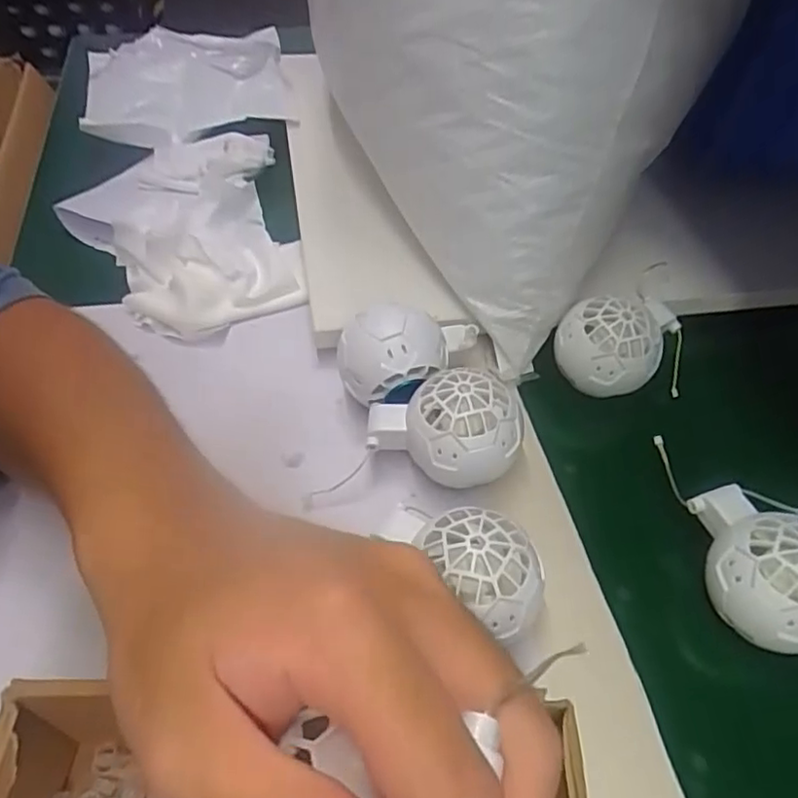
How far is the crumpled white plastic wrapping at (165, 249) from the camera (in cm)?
48.9
